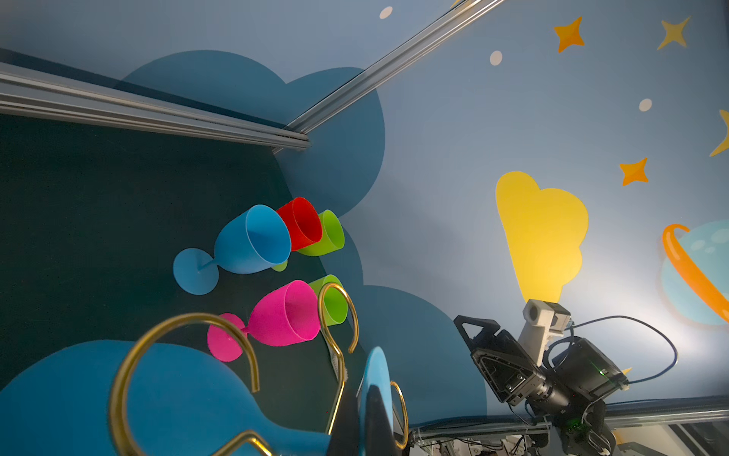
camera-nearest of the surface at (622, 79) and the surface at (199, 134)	The surface at (199, 134)
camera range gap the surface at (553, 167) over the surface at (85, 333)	0.310 m
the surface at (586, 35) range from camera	0.511 m
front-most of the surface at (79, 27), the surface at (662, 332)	The surface at (79, 27)
